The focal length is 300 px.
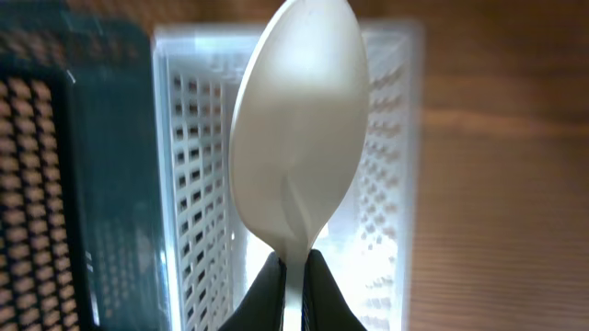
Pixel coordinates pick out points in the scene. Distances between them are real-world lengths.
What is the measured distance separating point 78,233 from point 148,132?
3.99 inches

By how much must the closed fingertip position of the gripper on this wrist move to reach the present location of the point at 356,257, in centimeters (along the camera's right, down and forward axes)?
(5.3, 4.2, 15.0)

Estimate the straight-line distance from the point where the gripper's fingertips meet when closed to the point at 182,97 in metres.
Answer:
0.117

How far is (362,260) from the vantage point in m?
0.245

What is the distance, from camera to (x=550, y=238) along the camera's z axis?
233 mm

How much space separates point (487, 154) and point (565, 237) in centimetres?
9.2

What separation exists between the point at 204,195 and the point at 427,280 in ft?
0.627

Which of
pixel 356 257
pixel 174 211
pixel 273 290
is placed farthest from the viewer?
pixel 356 257

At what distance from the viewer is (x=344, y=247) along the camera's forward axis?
0.245 metres

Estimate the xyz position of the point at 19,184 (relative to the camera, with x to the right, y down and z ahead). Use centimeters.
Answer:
(-18.3, 1.4, 19.9)

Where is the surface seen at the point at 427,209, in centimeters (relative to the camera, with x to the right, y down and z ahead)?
(10.8, 3.6, 23.6)

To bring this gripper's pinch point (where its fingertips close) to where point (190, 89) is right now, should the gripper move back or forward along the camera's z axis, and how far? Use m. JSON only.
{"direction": "forward", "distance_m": 0.080}

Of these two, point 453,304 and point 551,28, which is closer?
point 551,28

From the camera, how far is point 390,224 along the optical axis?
240 mm

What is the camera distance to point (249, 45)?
14.0cm

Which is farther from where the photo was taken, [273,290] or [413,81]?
[413,81]

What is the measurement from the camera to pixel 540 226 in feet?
0.761

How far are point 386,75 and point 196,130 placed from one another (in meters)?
0.143

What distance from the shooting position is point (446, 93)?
223 mm

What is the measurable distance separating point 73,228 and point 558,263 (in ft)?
1.274

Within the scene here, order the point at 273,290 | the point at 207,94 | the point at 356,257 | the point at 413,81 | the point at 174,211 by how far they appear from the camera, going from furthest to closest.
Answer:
the point at 356,257 > the point at 413,81 > the point at 207,94 > the point at 174,211 > the point at 273,290

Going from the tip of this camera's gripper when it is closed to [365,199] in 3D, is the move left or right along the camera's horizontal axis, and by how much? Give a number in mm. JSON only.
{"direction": "right", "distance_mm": 59}

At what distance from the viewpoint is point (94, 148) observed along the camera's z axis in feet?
0.791

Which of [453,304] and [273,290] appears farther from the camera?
[453,304]

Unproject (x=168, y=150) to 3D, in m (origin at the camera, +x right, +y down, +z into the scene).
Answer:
(-0.064, -0.007, 0.154)

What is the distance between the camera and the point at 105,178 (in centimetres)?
24.4

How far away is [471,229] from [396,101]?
0.119 m
